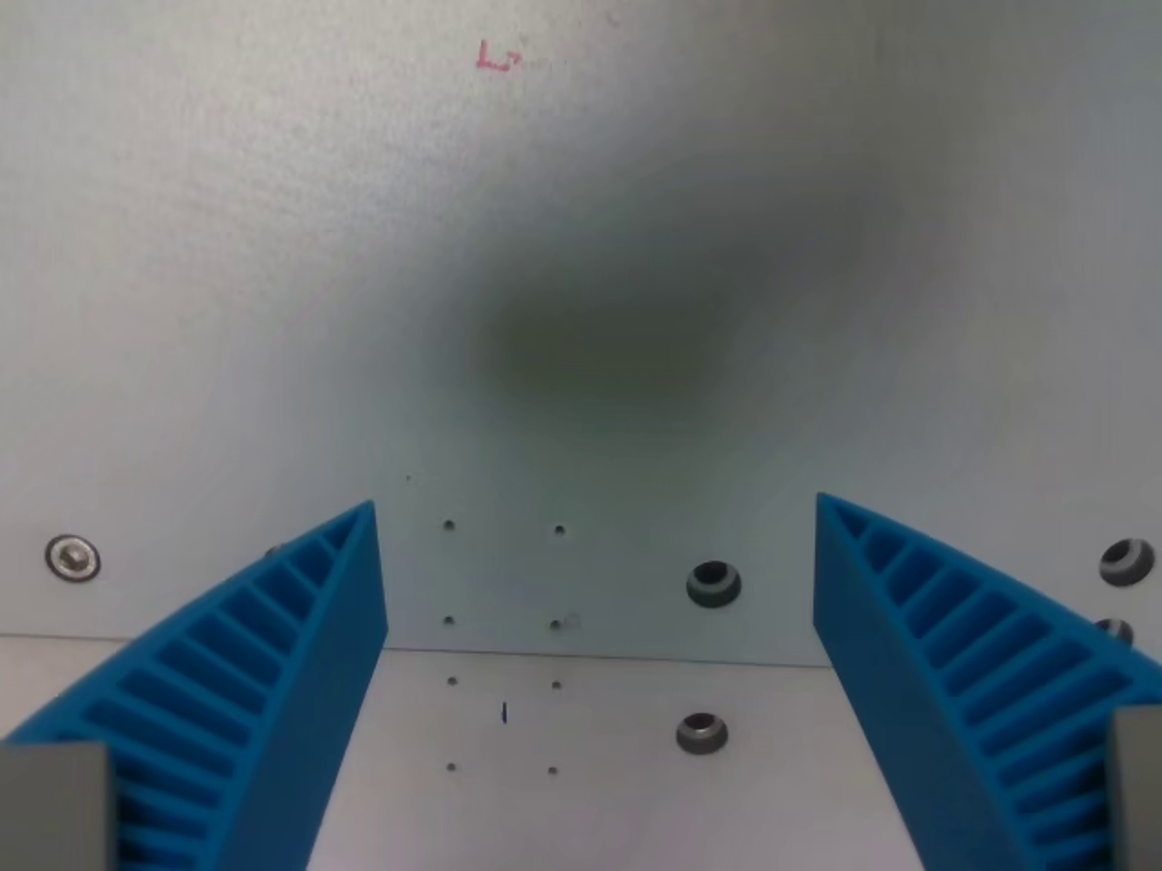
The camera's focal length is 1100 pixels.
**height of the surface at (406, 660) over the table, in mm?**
0

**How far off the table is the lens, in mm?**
317

